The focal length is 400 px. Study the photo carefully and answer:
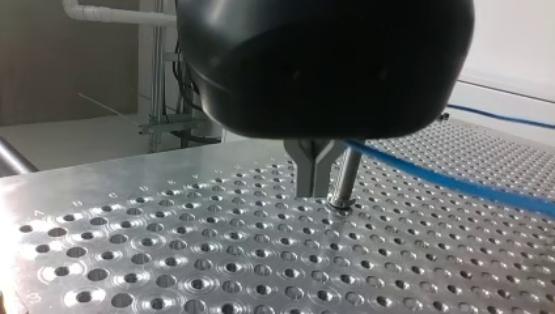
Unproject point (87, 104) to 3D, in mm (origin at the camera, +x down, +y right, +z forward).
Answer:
(-390, -1160, 2376)

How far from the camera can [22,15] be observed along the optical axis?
1.992m

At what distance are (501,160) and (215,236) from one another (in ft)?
1.284

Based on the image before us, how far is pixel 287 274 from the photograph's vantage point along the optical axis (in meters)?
0.193

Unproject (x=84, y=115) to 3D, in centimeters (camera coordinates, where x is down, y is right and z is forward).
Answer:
(-32.2, -118.2, 238.8)

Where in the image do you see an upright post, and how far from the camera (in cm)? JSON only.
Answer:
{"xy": [344, 182], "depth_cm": 26.6}

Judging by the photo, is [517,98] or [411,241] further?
[517,98]

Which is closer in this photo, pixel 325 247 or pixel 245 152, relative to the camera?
pixel 325 247

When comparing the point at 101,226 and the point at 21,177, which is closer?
the point at 101,226

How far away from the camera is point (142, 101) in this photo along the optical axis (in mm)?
2563

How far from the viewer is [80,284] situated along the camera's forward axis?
0.163 metres

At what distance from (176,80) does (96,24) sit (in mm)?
678

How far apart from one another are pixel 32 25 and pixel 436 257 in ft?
7.873

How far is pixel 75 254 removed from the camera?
0.589 ft

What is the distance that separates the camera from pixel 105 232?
0.199 m

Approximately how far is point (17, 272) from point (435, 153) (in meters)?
0.400

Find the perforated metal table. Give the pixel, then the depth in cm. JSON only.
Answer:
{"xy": [162, 261], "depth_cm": 18.6}

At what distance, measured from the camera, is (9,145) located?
1.106 feet

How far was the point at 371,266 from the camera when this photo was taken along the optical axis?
0.701 feet

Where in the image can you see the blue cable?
[458,189]
